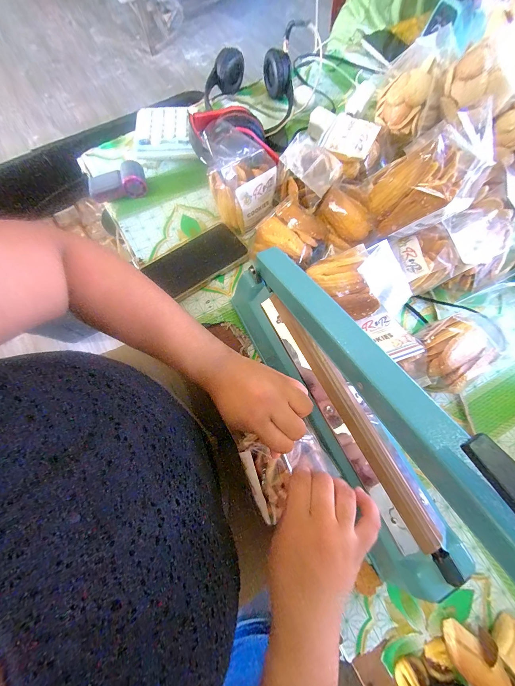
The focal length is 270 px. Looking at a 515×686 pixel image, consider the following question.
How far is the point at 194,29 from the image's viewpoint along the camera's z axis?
149.7cm

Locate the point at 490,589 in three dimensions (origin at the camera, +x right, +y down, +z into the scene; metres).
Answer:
(0.276, 0.292, 0.322)

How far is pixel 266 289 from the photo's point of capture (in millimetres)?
340

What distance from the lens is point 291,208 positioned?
0.402 metres

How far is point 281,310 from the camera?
334 mm

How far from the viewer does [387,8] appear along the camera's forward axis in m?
0.682

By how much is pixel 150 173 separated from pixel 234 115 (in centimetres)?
17.9

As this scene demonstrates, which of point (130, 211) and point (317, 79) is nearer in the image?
point (130, 211)

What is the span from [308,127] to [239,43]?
1.732m

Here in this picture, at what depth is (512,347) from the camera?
0.414 metres

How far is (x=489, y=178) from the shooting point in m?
0.398

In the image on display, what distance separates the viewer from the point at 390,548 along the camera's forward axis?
0.275 meters

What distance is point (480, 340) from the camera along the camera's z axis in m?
0.339

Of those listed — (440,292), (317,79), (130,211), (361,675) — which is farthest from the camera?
(317,79)

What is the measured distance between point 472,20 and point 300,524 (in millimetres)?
918

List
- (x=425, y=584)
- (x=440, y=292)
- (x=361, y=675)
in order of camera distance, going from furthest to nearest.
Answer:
(x=440, y=292)
(x=361, y=675)
(x=425, y=584)

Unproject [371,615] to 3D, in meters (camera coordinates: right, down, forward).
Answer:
(0.130, 0.309, 0.309)

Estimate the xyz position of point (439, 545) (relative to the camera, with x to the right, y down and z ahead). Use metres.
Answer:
(0.173, 0.193, 0.259)

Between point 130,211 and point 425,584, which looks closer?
point 425,584

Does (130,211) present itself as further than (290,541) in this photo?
Yes

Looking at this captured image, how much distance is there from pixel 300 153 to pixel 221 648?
531 mm

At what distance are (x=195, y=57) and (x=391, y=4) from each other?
1.366 metres

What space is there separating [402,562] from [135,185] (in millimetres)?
626
